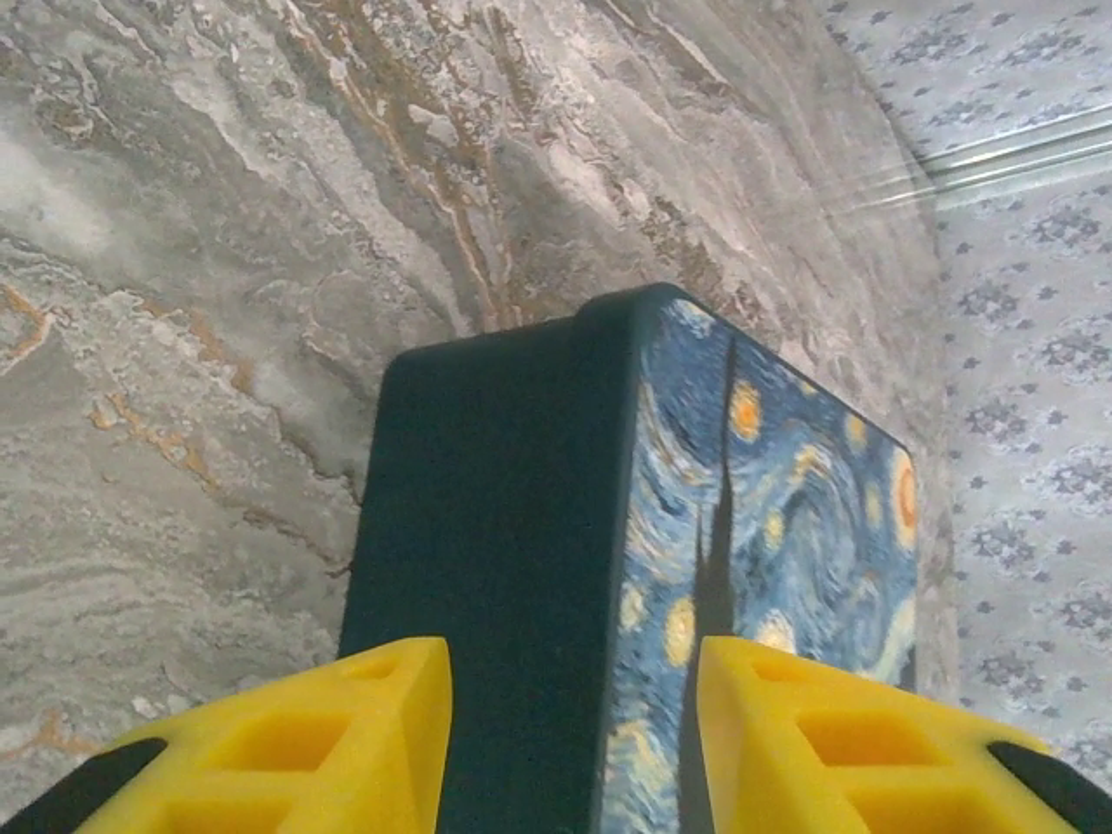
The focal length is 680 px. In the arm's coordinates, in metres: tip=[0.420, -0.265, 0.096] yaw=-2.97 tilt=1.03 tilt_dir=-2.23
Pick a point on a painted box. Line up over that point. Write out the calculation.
Painted box: pixel (612, 485)
Going straight down, the gripper lands at: (290, 624)
Gap right in the picture ≈ 0.014 m
Gap up in the picture ≈ 0.027 m
Picture right, in the arm's axes = (cos(yaw), sin(yaw)) = (cos(-2.97), sin(-2.97)) = (-0.985, -0.171)
Picture up, in the arm's axes = (-sin(yaw), cos(yaw)) = (0.171, -0.985)
Move = gap right × picture right + gap up × picture up = 0.014 × (-0.985, -0.171) + 0.027 × (0.171, -0.985) = (-0.009, -0.029) m
Goal = tip + move = (0.420, -0.265) + (-0.009, -0.029) = (0.411, -0.294) m
Distance to move = √((-0.009)² + (-0.029)²) = 0.030 m
Lined up to begin with (within 0.02 m)? 0.030 ≥ 0.02, so no
